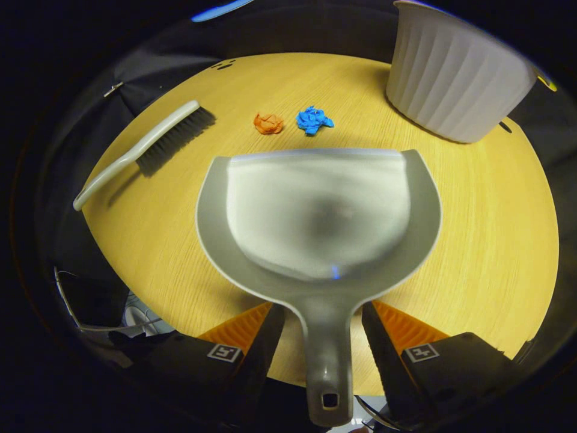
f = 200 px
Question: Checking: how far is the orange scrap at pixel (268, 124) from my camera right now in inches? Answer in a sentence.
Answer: The depth of the orange scrap at pixel (268, 124) is 8.9 inches.

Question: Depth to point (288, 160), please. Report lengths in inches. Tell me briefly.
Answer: The z-distance from the camera to point (288, 160) is 7.4 inches.

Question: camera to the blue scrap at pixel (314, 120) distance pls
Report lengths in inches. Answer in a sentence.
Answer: The blue scrap at pixel (314, 120) has a depth from the camera of 8.5 inches.

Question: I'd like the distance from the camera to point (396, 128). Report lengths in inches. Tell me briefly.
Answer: The distance from the camera to point (396, 128) is 8.2 inches.

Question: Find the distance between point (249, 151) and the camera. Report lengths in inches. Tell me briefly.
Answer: The camera's distance to point (249, 151) comes out to 8.8 inches.

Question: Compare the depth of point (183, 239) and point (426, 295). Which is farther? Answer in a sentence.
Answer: Of point (183, 239) and point (426, 295), the more distant from the viewpoint is point (183, 239).

